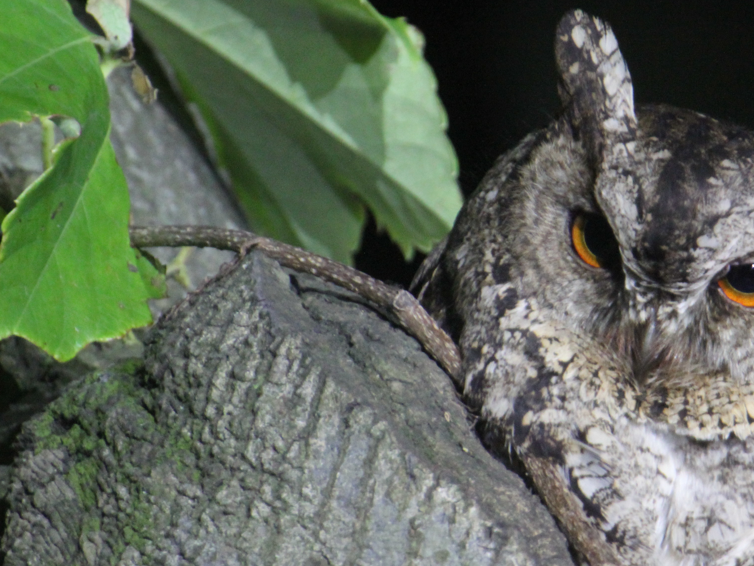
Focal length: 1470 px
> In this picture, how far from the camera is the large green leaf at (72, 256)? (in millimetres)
Looks like 322 millimetres.
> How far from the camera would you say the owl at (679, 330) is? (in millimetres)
Estimated at 351 millimetres.
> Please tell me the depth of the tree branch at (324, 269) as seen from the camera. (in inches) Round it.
Maybe 13 inches.
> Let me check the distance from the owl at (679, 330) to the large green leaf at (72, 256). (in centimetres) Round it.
It comes to 14 centimetres.
